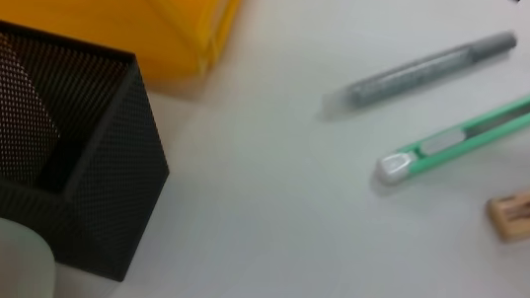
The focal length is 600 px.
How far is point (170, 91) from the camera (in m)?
0.382
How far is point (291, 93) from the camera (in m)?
0.376
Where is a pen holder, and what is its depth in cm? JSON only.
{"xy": [42, 140], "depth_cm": 33.3}
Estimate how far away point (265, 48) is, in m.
0.396
